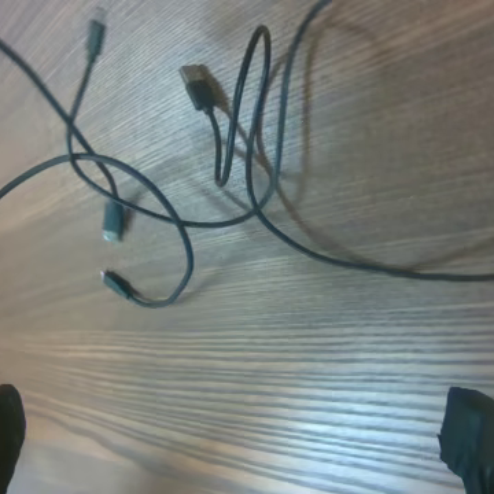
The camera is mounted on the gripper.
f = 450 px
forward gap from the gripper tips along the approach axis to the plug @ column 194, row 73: 0.22 meters.
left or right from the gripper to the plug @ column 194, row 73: Left.
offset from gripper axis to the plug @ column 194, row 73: 0.03 meters left, then 0.05 meters up.
